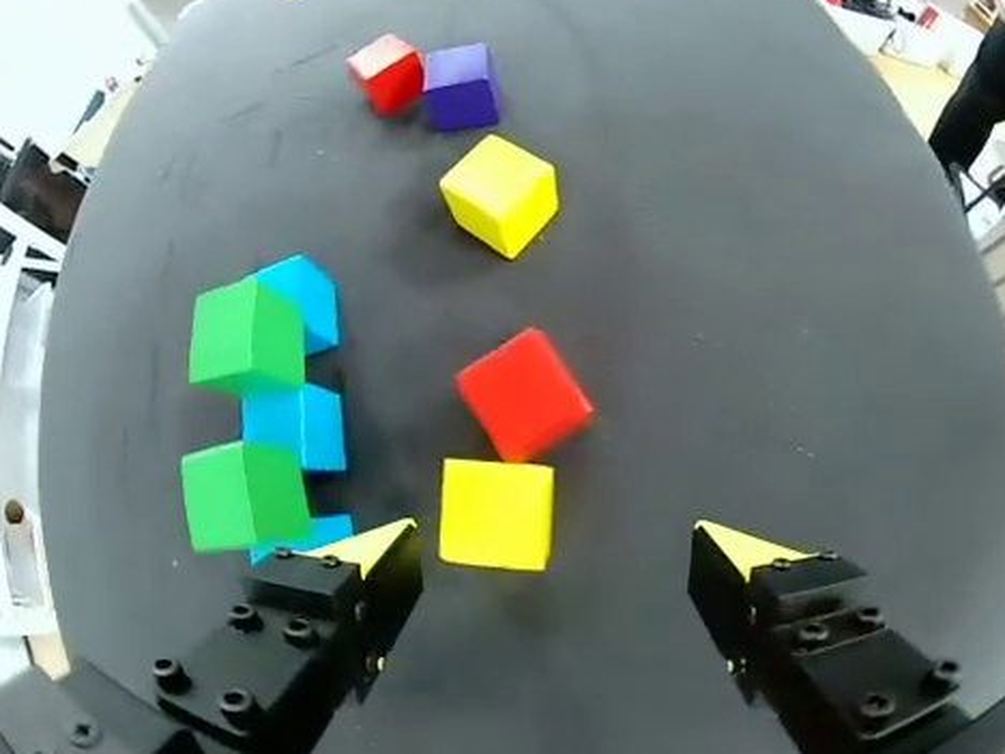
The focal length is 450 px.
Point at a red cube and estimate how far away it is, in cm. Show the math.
Position in the image: (527, 394)
Edges: (495, 350), (555, 444)
Apparent span = √((555 - 495)² + (444 - 350)²) = 112 px
Real span ≈ 3.3 cm
Distance = focal length × real span / apparent span = 450 × 3.3 / 112 = 13.3 cm
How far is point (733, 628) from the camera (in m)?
0.075
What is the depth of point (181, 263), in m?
0.195
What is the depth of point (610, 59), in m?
0.205
